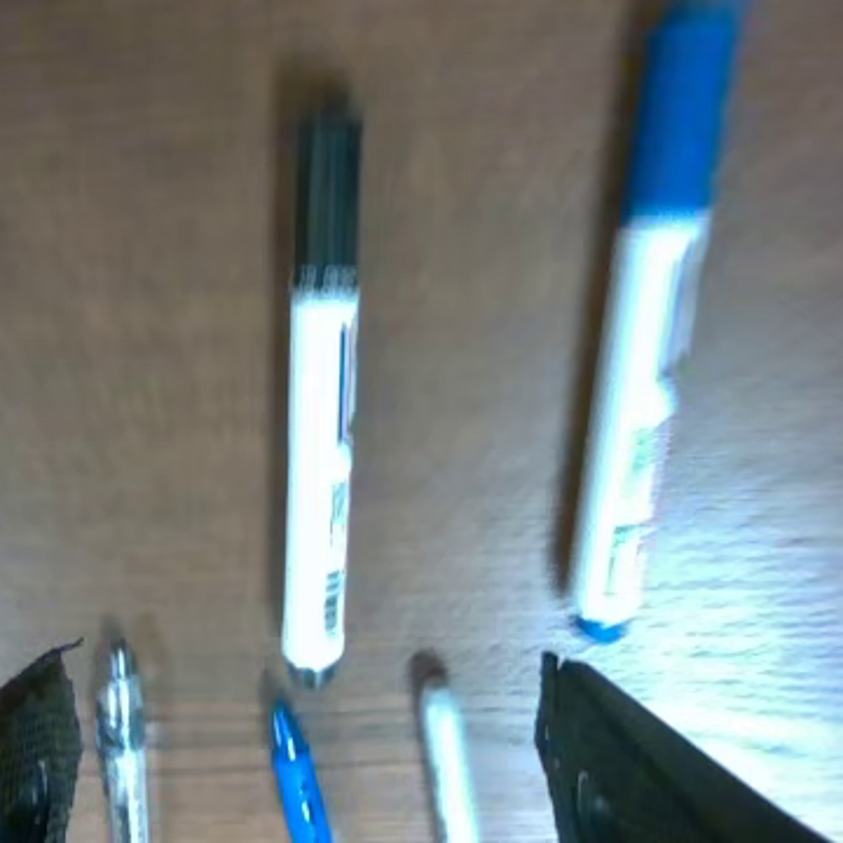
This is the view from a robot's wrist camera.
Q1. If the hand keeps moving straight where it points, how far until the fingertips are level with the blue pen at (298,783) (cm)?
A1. About 8 centimetres.

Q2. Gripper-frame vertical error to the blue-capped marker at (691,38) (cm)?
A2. Go 8 centimetres up.

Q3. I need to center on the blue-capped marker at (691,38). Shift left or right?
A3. Hmm, right.

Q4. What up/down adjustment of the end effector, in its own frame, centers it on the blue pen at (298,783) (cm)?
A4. Move the gripper 12 centimetres down.

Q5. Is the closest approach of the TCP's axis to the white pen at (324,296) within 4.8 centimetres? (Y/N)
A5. Y.

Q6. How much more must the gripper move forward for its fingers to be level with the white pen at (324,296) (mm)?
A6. Around 95 millimetres forward.

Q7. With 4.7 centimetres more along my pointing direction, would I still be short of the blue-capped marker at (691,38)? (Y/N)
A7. Y.

